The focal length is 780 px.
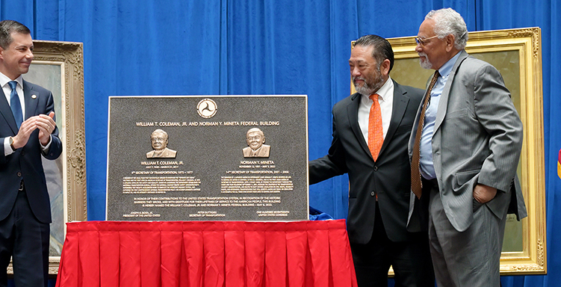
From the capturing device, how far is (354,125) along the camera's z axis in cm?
391

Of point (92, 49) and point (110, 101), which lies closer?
point (110, 101)

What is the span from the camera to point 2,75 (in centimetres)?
381

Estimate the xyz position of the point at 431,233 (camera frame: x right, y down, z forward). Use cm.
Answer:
(67, 40, 352)

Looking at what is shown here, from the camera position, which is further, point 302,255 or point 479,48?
point 479,48

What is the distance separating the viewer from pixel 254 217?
3538mm

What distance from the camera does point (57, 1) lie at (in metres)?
5.05

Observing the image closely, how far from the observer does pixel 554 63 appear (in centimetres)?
525

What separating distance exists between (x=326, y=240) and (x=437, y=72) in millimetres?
933

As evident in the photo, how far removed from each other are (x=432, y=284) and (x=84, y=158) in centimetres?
210

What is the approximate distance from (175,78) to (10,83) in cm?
143

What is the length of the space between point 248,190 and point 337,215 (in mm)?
1537

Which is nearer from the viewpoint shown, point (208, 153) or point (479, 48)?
point (208, 153)

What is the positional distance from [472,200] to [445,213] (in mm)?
132

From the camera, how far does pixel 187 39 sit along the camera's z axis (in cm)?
510

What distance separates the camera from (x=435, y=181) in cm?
352

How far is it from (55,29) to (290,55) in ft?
5.05

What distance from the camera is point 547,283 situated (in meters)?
5.07

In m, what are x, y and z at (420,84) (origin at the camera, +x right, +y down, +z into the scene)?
(0.84, -0.35, 4.81)

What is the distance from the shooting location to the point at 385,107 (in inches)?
155

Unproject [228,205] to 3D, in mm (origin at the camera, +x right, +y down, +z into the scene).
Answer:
(-235, 285, 3558)
